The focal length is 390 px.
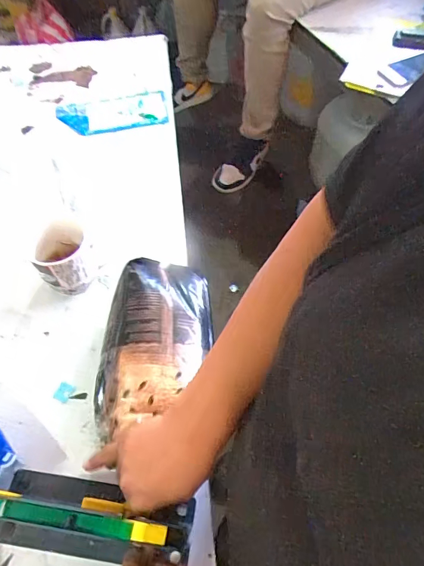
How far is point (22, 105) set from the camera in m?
0.862

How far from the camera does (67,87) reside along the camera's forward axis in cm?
87.4

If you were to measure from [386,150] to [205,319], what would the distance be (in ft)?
0.887

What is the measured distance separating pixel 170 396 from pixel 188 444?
77mm

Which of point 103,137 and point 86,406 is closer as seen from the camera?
point 86,406

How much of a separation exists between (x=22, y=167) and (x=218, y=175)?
1.889 feet

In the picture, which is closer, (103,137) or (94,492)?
(94,492)

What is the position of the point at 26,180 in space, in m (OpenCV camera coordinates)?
(-0.372, -0.206, 0.790)

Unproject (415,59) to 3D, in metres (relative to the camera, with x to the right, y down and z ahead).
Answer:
(0.486, -0.533, 0.940)

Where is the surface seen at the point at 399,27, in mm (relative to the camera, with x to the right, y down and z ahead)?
(468, -637, 983)

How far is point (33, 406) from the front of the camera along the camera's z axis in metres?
0.514

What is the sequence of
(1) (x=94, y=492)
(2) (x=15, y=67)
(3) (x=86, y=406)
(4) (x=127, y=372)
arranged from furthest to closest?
1. (2) (x=15, y=67)
2. (3) (x=86, y=406)
3. (1) (x=94, y=492)
4. (4) (x=127, y=372)

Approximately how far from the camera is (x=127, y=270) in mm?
470

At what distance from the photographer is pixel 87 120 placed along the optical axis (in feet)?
2.637

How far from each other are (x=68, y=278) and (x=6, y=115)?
522 millimetres

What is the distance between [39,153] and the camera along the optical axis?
2.648ft

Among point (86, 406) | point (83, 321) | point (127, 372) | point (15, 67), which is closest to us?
point (127, 372)

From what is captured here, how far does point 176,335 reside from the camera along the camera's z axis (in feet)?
1.418

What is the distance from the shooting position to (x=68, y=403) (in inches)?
20.38

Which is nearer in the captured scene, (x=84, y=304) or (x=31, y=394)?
(x=31, y=394)

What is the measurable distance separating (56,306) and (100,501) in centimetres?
29.2

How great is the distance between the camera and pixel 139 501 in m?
0.337

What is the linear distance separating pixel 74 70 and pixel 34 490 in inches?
34.65
